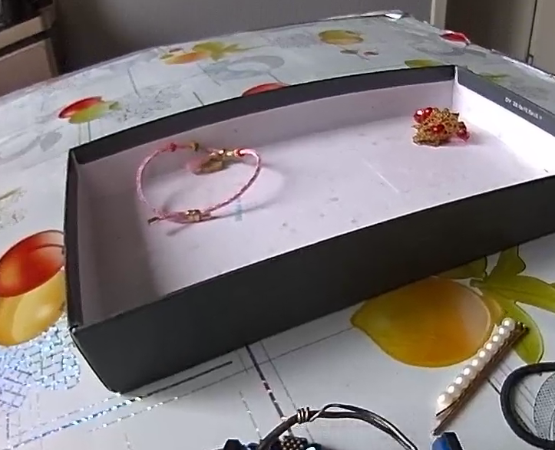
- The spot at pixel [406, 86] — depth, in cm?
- 34.8 cm
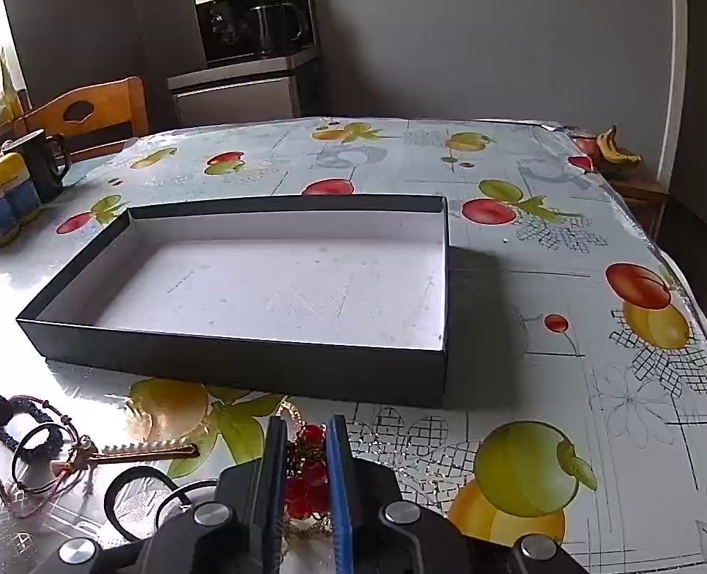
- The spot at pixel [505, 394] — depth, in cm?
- 22.3 cm
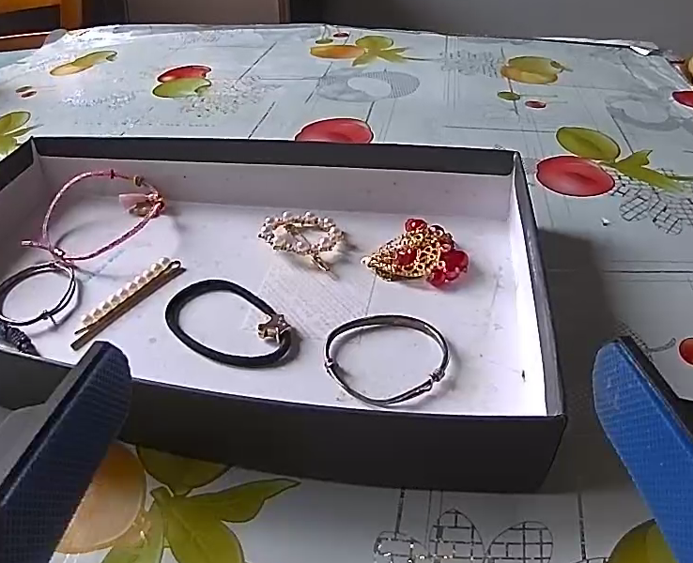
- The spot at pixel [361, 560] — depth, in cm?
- 16.3 cm
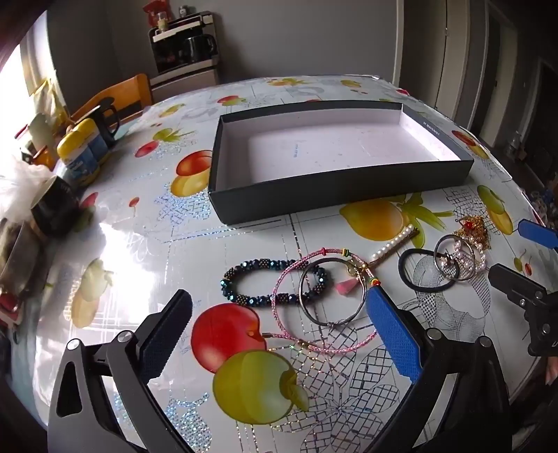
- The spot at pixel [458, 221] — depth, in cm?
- 16.7 cm
